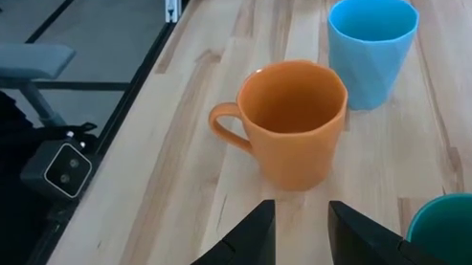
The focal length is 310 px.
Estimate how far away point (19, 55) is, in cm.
57.8
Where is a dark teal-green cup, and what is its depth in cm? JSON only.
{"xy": [469, 229], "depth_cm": 19.4}
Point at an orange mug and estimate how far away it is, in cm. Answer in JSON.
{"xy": [288, 108], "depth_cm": 29.4}
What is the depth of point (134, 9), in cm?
209.0
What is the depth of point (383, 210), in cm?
28.6
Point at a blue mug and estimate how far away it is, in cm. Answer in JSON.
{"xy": [373, 19], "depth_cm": 33.4}
